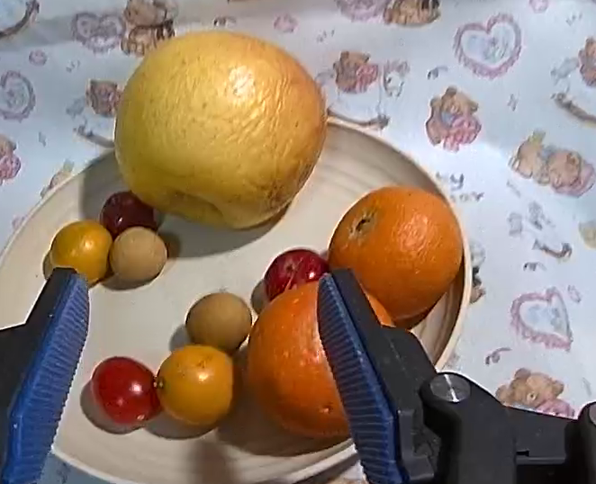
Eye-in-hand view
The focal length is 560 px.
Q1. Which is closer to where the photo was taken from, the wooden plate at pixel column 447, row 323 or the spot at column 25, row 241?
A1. wooden plate at pixel column 447, row 323

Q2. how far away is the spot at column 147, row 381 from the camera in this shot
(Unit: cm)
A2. 18.4

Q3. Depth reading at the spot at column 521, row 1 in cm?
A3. 24.5

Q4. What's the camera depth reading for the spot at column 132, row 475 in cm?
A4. 15.7

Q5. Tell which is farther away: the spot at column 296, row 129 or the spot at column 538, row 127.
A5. spot at column 538, row 127

